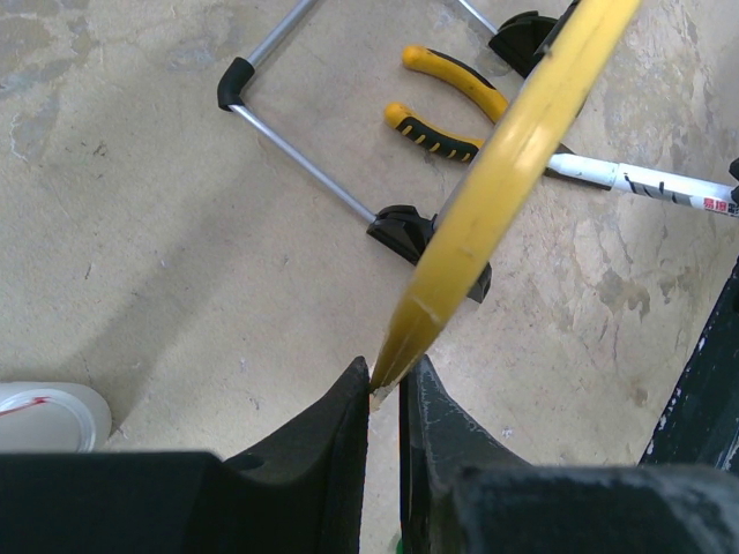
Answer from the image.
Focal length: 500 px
Operator: The point at [316, 215] is how far from the camera? Roughly is fine. Use a full sentence.
Robot: The camera sees the point at [316, 215] at a depth of 262 mm.
Operator: Depth to the point at [669, 457], please. Roughly is fine. Use a full sentence.
Robot: The range from the camera to the point at [669, 457] is 314 mm.
Operator: How far does the point at [627, 222] lie from the point of view of this shot? Roughly is fine. Use a full sentence.
Robot: The point at [627, 222] lies at roughly 329 mm from the camera.
Operator: What's the depth to the point at [134, 271]? Roughly is fine. Use a full sentence.
Robot: The point at [134, 271] lies at roughly 233 mm from the camera.
Operator: Report the depth value at the point at [256, 89]. Roughly is fine. Use a full sentence.
Robot: The range from the camera to the point at [256, 89] is 260 mm.
Operator: Judging from the image, how far is the point at [134, 271] from the point at [669, 457]? Roughly is fine. Use a full sentence.
Robot: As the crow flies, the point at [134, 271] to the point at [669, 457] is 341 mm.
Operator: The point at [633, 185] nearer to the lens than the point at [327, 332]? Write 1 for yes and 0 for no.
Robot: 1
